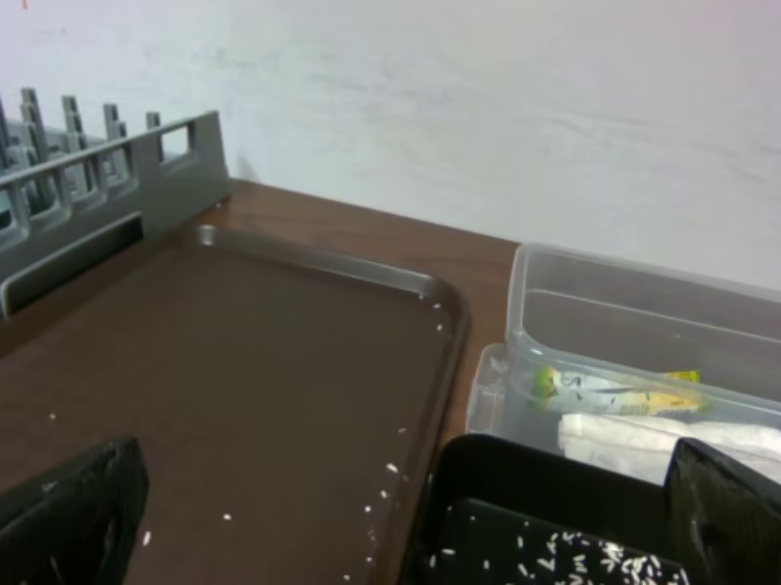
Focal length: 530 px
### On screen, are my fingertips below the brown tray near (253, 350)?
Yes.

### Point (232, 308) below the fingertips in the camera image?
No.

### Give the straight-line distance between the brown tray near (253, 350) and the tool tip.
12.0 inches away.

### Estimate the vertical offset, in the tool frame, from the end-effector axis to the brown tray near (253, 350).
Shift 5.0 inches down.

